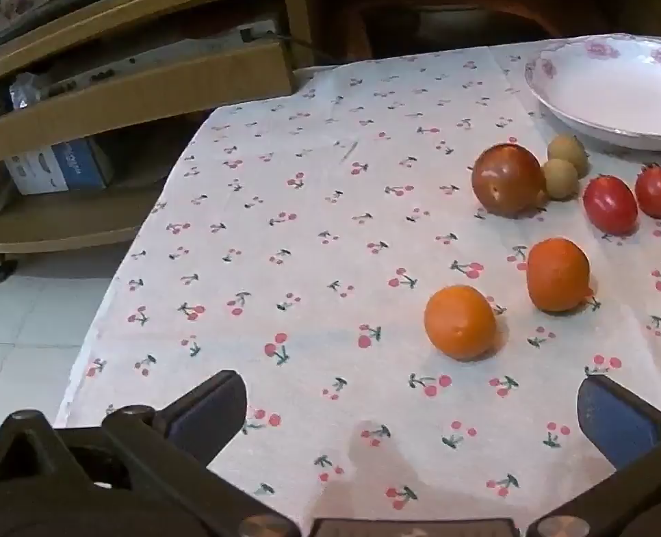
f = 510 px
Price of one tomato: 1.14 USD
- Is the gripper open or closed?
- The gripper is open.
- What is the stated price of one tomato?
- 1.14 USD
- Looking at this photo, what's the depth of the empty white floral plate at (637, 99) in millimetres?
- Roughly 345 mm.
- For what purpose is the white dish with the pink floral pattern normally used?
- Holding or serving food
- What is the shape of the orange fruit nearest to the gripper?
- The orange fruit is approximately round.
